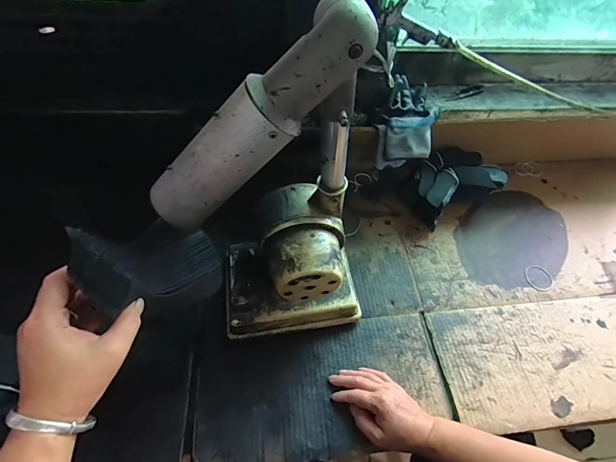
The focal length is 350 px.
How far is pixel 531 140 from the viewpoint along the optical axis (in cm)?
76.6

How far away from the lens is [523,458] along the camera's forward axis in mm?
385

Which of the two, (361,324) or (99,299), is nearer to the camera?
(99,299)

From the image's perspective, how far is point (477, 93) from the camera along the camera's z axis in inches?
29.02

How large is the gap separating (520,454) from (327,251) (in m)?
0.326

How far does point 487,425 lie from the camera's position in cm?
49.6

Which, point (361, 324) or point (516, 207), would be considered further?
point (516, 207)

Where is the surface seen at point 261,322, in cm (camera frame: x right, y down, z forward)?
(-7.1, 14.1, 53.9)

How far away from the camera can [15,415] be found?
0.868ft

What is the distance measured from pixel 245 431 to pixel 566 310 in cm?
58.8

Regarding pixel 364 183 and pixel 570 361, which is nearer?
pixel 570 361

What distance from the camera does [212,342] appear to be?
0.553 metres

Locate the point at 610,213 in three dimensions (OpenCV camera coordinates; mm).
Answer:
(671, -38, 736)

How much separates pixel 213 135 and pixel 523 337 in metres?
0.592

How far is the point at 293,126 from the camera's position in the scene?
308 mm

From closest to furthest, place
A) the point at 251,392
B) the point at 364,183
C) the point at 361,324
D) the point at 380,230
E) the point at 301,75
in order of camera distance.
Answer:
the point at 301,75 → the point at 251,392 → the point at 361,324 → the point at 380,230 → the point at 364,183

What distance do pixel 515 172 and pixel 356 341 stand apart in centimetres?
58.0

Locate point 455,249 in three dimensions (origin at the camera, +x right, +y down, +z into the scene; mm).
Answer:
(298, 37, 682)

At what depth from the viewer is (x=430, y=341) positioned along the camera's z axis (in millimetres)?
575

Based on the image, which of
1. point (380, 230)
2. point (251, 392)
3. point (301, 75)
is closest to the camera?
point (301, 75)

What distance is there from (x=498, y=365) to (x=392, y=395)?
0.205 metres

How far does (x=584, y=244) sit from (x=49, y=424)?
34.78 inches

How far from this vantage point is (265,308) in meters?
0.548
